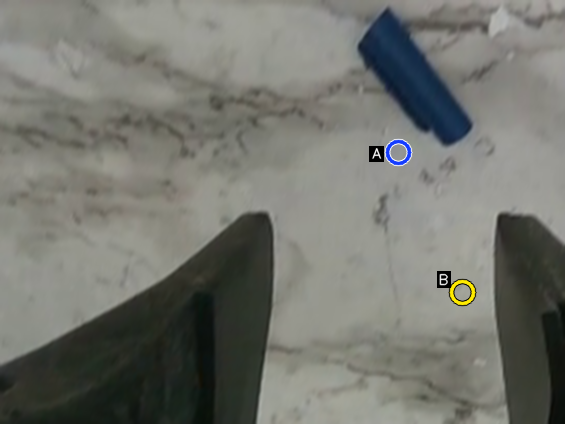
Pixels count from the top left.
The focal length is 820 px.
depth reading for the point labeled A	9 in
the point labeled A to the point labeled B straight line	2 in
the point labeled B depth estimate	10 in
